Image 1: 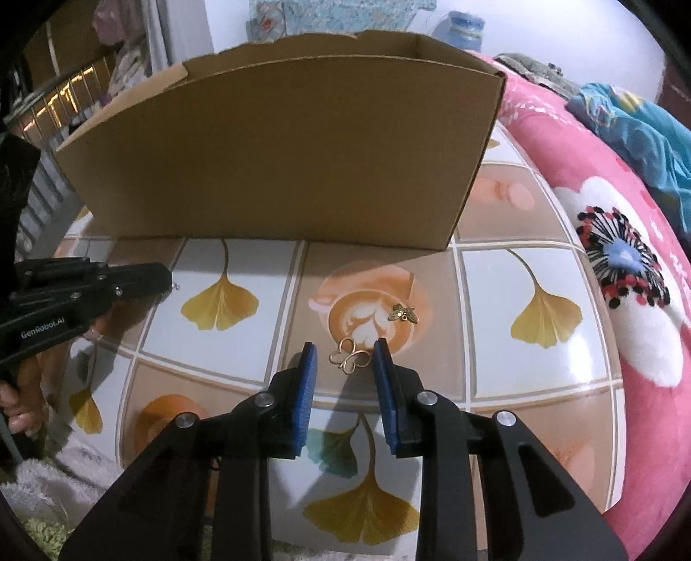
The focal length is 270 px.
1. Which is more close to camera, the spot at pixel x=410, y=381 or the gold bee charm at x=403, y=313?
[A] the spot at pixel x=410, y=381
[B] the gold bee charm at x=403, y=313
[A]
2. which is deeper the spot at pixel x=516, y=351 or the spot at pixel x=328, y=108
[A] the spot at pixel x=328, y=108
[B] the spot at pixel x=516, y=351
[B]
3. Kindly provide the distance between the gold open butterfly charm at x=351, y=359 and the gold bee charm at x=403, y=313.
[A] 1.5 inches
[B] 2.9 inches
[A]
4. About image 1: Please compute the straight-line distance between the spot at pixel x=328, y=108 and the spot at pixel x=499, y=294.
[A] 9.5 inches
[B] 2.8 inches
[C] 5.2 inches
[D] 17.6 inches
[C]
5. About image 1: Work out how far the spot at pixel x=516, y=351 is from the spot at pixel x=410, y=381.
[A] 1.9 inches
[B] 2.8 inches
[B]
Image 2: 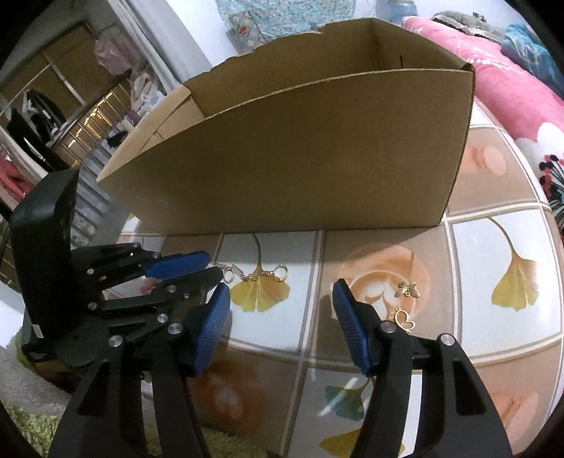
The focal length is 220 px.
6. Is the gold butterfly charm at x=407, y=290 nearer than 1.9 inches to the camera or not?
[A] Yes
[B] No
[B]
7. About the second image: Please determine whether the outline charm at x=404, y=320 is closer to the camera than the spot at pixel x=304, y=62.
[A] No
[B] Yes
[B]
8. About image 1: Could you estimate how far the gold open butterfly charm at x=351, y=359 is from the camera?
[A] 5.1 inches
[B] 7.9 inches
[A]
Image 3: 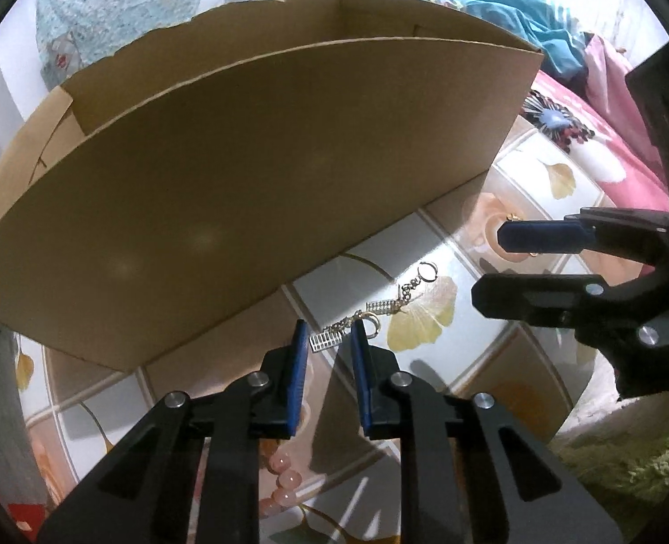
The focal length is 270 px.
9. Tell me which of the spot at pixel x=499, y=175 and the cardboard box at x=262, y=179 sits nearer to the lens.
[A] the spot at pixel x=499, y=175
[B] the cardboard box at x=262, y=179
[B]
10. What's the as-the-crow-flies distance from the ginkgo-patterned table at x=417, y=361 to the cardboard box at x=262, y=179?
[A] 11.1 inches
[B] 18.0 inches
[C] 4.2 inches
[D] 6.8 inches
[C]
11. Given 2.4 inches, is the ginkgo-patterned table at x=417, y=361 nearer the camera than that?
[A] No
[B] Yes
[A]
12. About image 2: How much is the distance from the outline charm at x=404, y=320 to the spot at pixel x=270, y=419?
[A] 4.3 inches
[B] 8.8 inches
[A]
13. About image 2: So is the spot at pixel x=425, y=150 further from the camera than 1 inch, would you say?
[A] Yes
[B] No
[A]
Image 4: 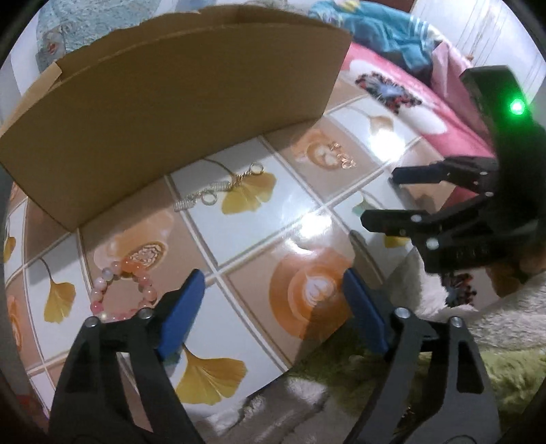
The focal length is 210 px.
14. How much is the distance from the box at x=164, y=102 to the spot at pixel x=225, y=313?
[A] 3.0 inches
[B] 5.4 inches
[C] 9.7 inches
[B]
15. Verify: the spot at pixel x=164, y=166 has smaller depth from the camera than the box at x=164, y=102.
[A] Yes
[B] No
[B]
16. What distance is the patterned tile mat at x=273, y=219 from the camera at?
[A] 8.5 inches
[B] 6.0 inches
[B]
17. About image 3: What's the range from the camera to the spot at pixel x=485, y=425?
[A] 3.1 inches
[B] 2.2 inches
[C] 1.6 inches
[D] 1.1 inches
[B]
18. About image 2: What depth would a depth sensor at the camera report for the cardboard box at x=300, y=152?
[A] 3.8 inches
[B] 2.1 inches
[A]
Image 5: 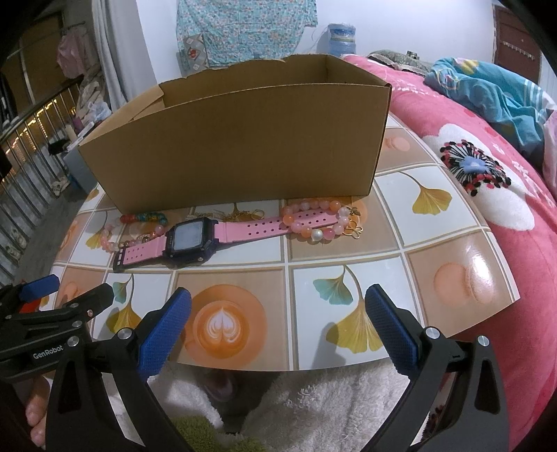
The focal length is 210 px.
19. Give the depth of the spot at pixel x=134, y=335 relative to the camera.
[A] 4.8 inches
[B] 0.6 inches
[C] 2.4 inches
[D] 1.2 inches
[C]
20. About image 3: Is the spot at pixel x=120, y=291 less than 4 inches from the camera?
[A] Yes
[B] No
[A]
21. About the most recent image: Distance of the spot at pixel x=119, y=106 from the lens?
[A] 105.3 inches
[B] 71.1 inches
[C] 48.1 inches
[C]
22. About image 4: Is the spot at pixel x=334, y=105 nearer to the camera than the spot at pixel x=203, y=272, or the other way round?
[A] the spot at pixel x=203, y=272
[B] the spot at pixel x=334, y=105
[A]
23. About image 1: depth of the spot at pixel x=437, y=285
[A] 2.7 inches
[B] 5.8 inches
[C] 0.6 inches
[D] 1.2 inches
[B]
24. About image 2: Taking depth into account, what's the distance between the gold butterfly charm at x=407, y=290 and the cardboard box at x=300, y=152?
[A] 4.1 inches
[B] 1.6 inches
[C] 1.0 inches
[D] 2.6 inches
[A]
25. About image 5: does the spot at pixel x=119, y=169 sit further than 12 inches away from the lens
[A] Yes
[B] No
[B]
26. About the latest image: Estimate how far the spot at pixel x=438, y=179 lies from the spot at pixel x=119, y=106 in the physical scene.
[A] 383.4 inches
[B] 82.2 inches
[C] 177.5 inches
[B]
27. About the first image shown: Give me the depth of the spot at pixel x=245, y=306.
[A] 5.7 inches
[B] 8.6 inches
[A]
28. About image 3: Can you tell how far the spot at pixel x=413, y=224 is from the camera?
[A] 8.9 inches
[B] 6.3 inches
[B]
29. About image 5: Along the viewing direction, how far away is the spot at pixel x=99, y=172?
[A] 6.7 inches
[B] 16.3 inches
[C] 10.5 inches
[A]
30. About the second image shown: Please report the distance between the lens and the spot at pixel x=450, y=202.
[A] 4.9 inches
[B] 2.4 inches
[A]
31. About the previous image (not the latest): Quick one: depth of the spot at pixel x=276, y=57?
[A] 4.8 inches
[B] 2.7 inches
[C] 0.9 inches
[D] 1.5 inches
[A]
